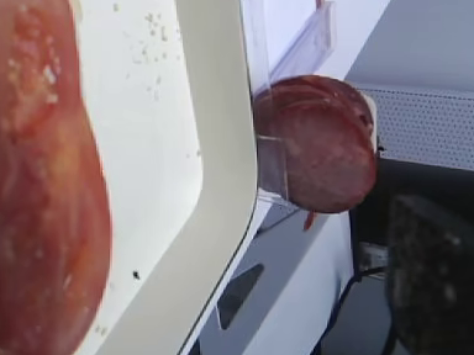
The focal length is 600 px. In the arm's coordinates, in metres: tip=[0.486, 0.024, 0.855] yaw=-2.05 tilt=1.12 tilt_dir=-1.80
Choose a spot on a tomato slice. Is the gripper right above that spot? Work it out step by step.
Tomato slice: at (5, 131)
Going straight down, the gripper lands at: (74, 220)
Error right in the image ≈ -0.019 m
Error up in the image ≈ 0.023 m
Image right, in the arm's axes = (cos(yaw), sin(yaw)) = (cos(-2.05), sin(-2.05)) = (-0.461, -0.887)
Image up, in the arm's axes = (-sin(yaw), cos(yaw)) = (0.887, -0.461)
Move = error right × image right + error up × image up = -0.019 × (-0.461, -0.887) + 0.023 × (0.887, -0.461) = (0.029, 0.006) m
Goal = tip + move = (0.486, 0.024) + (0.029, 0.006) = (0.515, 0.030) m
Distance to move = √(0.029² + 0.006²) = 0.030 m
Lined up (within 0.02 m)? 0.030 ≥ 0.02, so no
